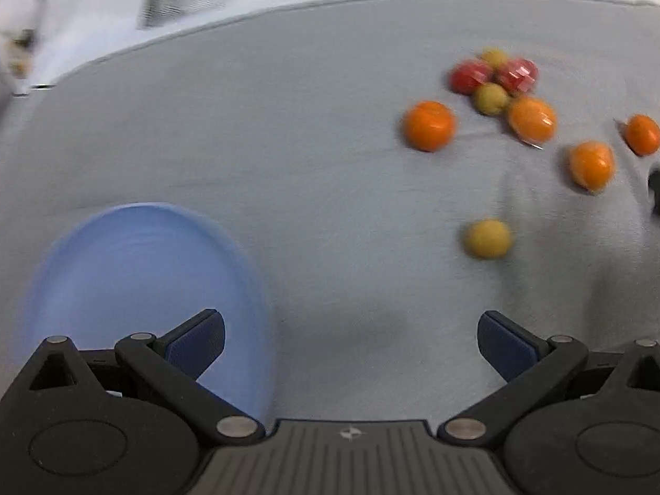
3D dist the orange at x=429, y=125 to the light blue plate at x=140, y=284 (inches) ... 9.0
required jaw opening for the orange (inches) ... 1.5
